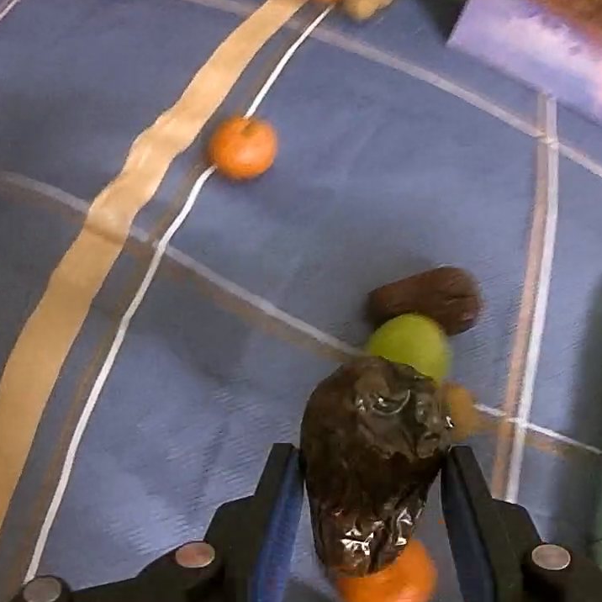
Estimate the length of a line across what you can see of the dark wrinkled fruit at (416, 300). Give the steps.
Physical size ≈ 5.5 cm
Edges: (367, 300), (481, 300)
Size in the image = 481 - 367 = 114 px
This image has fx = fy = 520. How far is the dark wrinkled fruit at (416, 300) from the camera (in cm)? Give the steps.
Distance from the camera = focal length · physical size / size in the image = 520 · 5.5 / 114 = 25.1 cm
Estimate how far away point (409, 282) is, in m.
0.245
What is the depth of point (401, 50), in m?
0.352
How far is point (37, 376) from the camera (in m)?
0.189
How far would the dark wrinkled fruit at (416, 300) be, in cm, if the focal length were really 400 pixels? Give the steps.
Distance from the camera = focal length · physical size / size in the image = 400 · 5.5 / 114 = 19.3 cm
